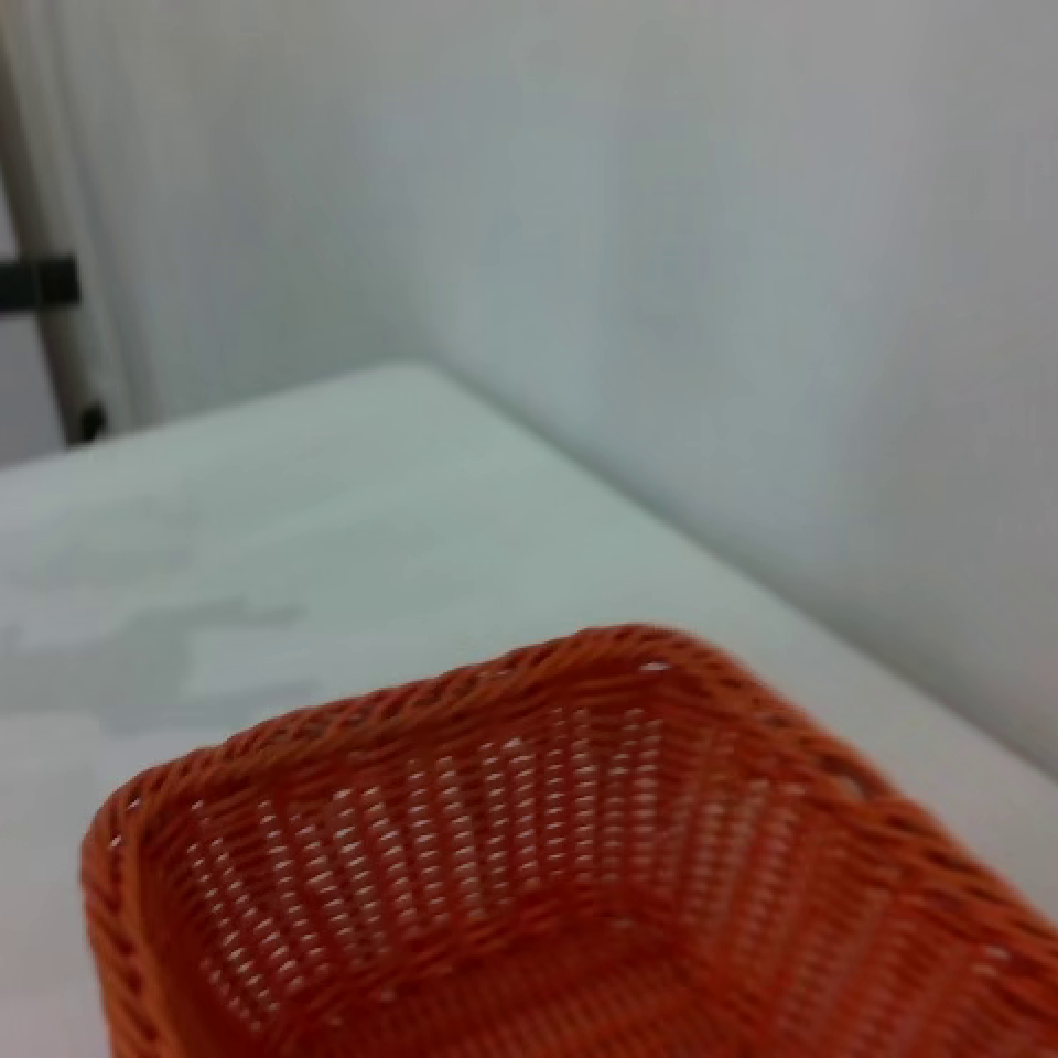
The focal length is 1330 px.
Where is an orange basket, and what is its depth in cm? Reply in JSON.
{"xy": [569, 847], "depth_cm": 42.2}
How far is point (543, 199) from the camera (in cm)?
69.3
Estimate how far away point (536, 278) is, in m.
0.723
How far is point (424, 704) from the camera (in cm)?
39.8
